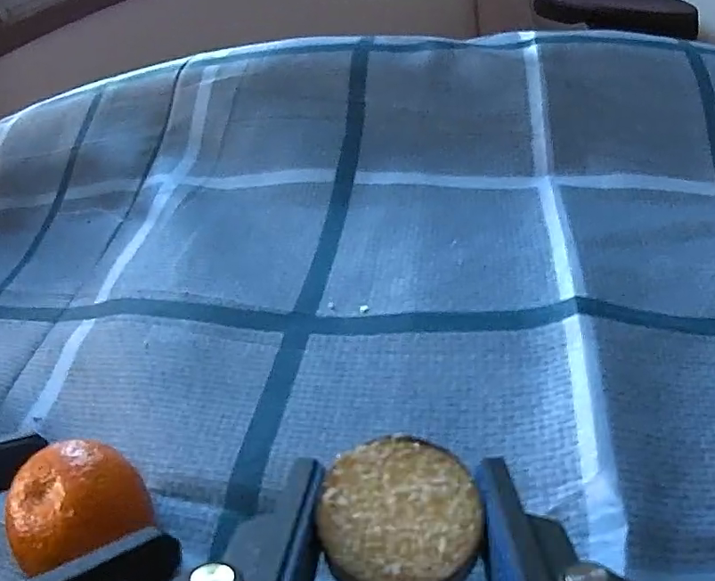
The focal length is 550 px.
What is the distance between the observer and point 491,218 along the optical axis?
0.24 m

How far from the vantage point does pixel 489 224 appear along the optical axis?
241 mm

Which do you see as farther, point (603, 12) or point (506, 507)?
point (603, 12)

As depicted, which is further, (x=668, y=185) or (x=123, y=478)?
(x=668, y=185)

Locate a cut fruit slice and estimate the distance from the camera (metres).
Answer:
(401, 530), 0.094 metres

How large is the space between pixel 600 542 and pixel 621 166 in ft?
0.68

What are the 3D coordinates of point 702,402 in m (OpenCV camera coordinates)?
(0.111, 0.034, 0.148)

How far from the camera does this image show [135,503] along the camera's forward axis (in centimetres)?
13.0

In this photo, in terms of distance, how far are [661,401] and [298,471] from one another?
0.378 feet

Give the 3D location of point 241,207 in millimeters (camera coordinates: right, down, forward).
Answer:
(-60, -43, 276)

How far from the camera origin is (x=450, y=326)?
0.19 metres

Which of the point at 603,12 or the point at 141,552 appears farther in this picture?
the point at 603,12

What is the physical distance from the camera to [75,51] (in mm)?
1037

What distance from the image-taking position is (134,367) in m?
0.20

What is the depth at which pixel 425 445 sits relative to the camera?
106 mm

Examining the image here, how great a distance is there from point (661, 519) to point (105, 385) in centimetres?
19.8

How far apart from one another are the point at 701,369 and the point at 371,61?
249 millimetres

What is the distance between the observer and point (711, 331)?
0.560ft
